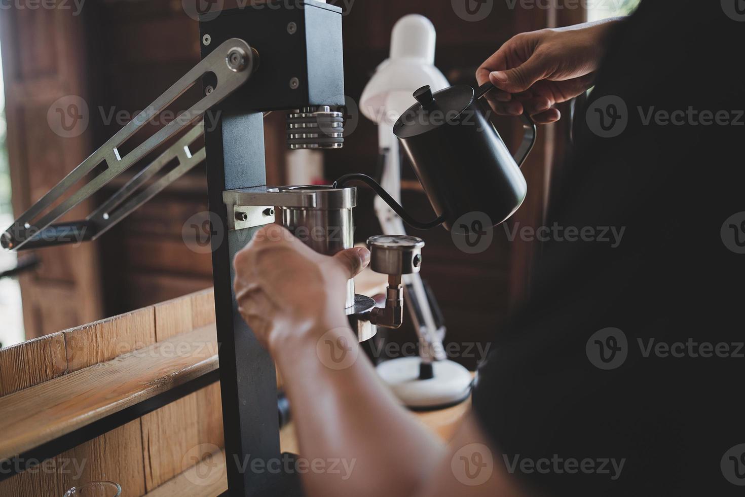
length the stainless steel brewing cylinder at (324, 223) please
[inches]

4.0 inches

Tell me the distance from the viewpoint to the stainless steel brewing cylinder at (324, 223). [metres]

0.635 metres

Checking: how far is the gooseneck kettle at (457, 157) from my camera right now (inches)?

25.6 inches

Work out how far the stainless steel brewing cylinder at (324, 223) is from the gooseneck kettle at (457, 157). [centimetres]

12.1 centimetres

